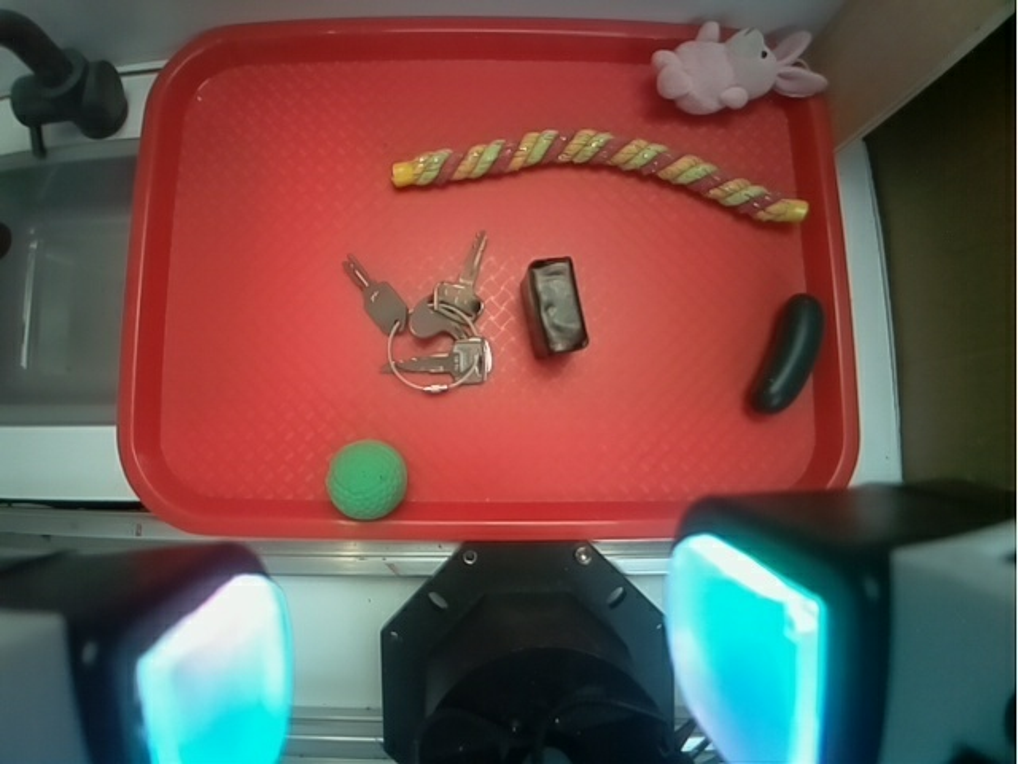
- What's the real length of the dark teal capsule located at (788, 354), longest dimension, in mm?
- 70 mm
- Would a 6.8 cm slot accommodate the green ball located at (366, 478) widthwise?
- Yes
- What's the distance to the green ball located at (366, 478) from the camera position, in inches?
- 10.7 in
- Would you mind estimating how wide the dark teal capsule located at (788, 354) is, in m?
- 0.025 m
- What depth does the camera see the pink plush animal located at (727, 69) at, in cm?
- 28.5 cm
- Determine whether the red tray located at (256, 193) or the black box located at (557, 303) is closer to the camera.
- The black box
